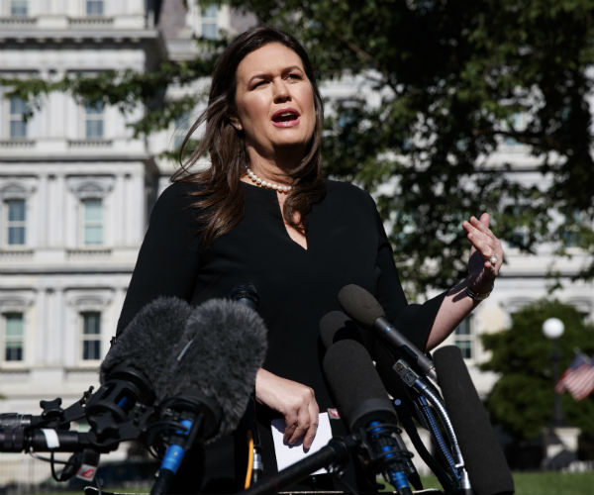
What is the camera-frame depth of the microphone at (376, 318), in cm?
249.2
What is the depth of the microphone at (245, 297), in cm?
240.8
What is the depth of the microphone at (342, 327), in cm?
264.8
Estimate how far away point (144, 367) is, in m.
2.20
